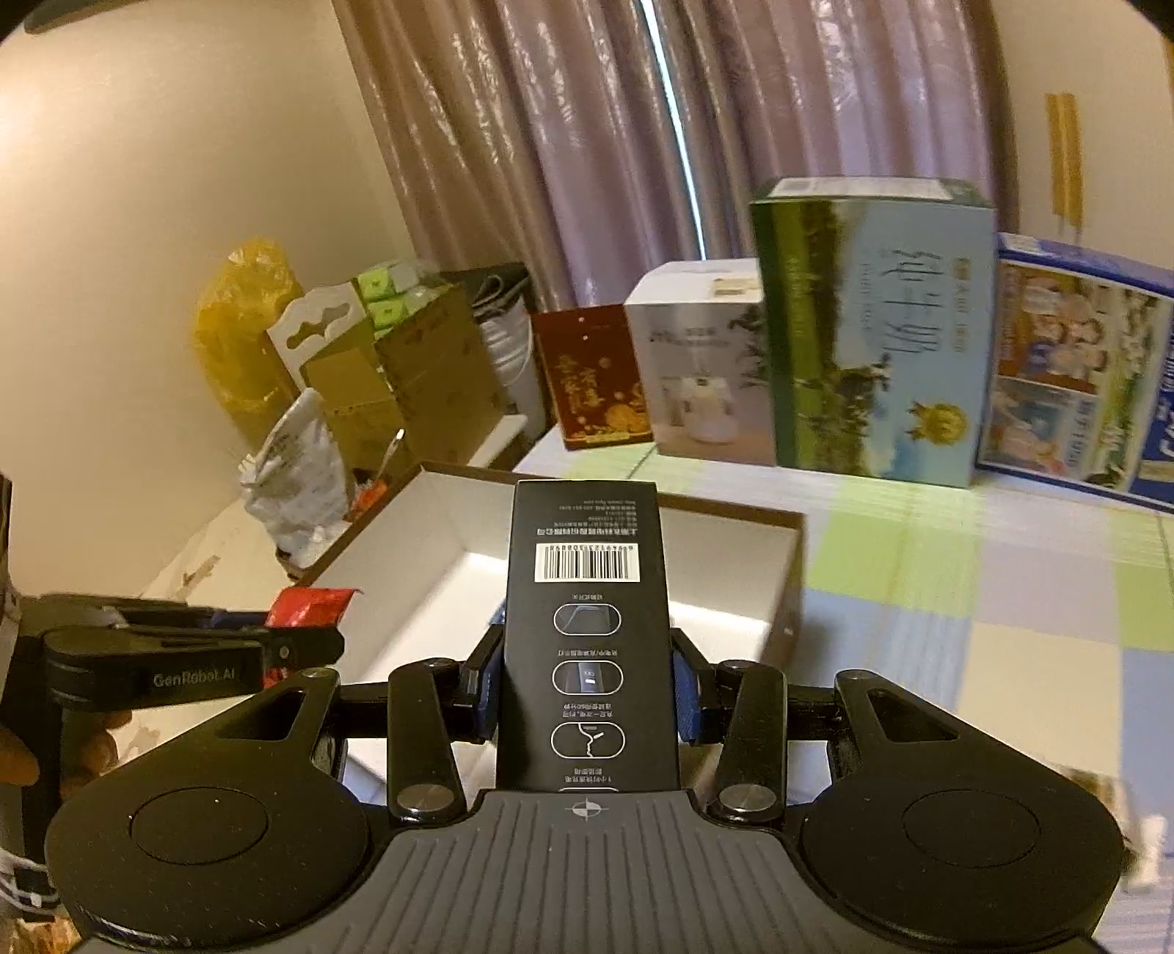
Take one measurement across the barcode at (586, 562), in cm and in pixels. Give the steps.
Physical span ≈ 2.5 cm
Edge pixels: (536, 562), (638, 562)
Span in the image = 638 − 536 = 102 px
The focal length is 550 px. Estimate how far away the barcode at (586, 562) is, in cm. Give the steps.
Distance from the camera = focal length × physical span ÷ span in the image = 550 × 2.5 ÷ 102 = 13.5 cm
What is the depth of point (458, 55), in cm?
116.7
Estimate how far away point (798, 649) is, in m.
0.38
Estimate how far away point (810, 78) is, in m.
0.89
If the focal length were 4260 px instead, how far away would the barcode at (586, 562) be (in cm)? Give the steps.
Distance from the camera = focal length × physical span ÷ span in the image = 4260 × 2.5 ÷ 102 = 104.4 cm
